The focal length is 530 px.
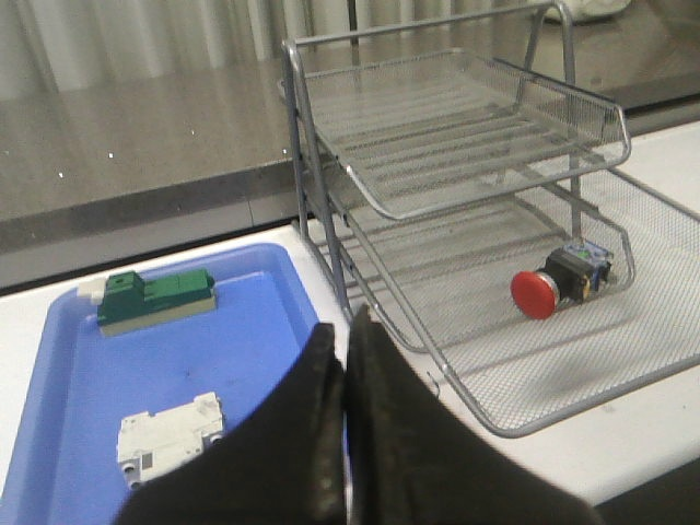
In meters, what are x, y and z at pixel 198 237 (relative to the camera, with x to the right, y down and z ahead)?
(-0.204, 0.000, 0.720)

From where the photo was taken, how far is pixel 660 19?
124.3 centimetres

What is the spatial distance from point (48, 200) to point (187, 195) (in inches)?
6.33

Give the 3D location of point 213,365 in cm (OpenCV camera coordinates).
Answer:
(-13.1, 12.2, 51.5)

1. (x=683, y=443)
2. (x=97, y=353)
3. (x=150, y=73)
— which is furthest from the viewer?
(x=150, y=73)

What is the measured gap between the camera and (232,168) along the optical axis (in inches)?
27.33

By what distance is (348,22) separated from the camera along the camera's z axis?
1.312 m

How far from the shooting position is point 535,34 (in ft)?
2.002

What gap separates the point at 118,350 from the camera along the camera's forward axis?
21.59 inches

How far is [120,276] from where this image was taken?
0.574 metres

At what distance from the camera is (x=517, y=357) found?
0.493 meters

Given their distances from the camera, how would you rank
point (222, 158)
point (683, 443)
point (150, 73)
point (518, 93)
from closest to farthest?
point (683, 443)
point (518, 93)
point (222, 158)
point (150, 73)

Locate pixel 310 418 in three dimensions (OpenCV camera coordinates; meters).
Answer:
(-0.006, 0.026, 0.078)

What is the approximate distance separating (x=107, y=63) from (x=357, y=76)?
2.323 ft

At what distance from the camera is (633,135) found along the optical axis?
2.970ft

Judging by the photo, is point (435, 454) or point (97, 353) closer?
point (435, 454)

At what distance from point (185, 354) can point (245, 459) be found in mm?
498

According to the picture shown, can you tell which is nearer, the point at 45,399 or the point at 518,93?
the point at 45,399

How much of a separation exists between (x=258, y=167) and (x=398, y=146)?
22.3 cm

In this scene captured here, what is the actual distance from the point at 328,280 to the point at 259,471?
0.560m

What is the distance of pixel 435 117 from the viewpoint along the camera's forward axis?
0.612 metres

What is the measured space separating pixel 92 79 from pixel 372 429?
1.260 meters

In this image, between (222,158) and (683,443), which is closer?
(683,443)
